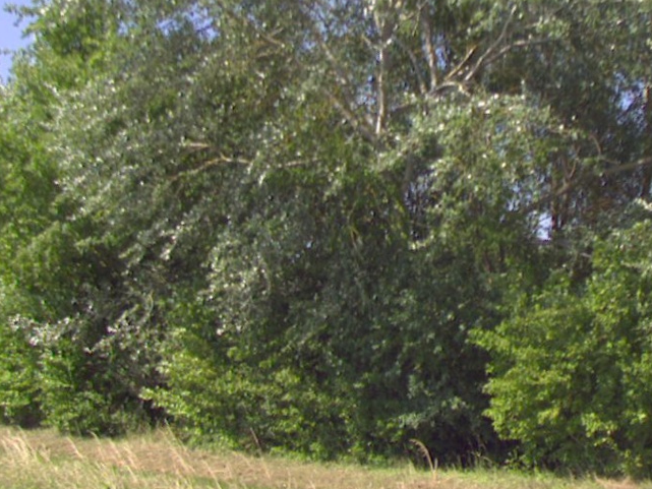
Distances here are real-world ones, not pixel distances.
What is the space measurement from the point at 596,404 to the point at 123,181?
8986 millimetres

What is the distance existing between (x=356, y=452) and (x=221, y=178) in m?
6.06

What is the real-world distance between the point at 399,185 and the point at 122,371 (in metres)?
9.03

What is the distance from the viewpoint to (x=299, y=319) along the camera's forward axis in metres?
18.0

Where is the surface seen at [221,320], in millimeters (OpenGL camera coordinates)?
(-1927, -1363, -18585)

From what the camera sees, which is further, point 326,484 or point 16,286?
point 16,286

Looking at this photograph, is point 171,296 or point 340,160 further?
point 171,296

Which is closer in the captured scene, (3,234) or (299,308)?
(299,308)

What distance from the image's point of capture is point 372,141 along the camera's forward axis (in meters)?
17.8

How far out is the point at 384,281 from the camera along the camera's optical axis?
57.5 feet

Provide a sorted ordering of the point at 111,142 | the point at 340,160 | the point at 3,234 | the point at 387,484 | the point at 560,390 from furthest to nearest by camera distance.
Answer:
the point at 3,234 → the point at 111,142 → the point at 340,160 → the point at 387,484 → the point at 560,390

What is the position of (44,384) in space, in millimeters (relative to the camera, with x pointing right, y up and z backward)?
(-6647, -3222, -23792)

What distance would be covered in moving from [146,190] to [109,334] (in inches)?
135

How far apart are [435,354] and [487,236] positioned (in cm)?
217

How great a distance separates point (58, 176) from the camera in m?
22.9

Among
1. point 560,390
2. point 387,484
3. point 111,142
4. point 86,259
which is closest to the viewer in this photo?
point 560,390

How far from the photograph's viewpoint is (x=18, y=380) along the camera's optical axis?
26.0 metres

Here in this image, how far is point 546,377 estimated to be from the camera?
14.3 metres

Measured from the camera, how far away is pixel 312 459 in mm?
17936

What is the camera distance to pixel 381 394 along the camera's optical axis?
57.9ft

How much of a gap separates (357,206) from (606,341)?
4.77 meters

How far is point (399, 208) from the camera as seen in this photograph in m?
18.0

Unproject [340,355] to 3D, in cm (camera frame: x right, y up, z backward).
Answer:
(25, -190, -1776)
